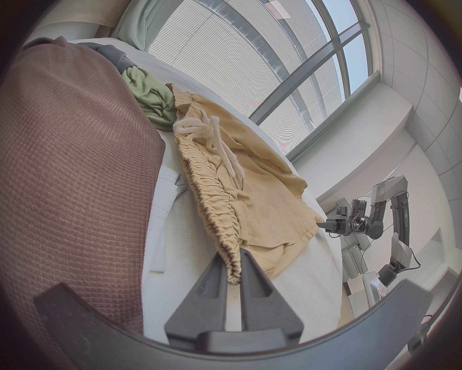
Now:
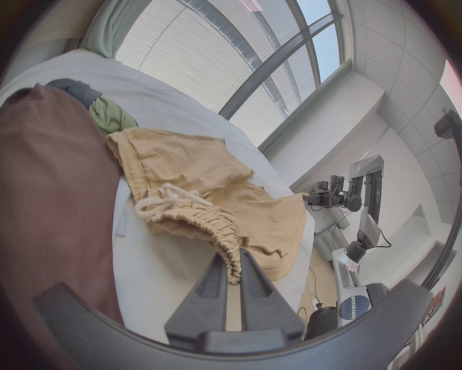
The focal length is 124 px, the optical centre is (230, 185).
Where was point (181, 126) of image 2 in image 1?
hidden
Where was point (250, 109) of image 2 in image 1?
[276, 119]
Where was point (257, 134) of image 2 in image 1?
[283, 145]
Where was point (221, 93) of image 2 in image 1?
[248, 101]
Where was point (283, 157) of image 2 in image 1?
[307, 170]
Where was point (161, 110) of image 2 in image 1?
hidden
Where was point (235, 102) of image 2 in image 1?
[263, 112]
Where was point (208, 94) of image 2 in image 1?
[236, 101]
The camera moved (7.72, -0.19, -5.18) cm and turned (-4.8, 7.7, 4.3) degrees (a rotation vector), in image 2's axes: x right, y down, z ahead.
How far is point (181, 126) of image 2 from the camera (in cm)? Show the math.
Match in image 1: hidden, so can't triangulate
Depth ≈ 39.8 cm
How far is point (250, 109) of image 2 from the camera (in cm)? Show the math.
Match in image 1: (276, 119)
Lens distortion: too large to triangulate
Depth ≈ 147.0 cm
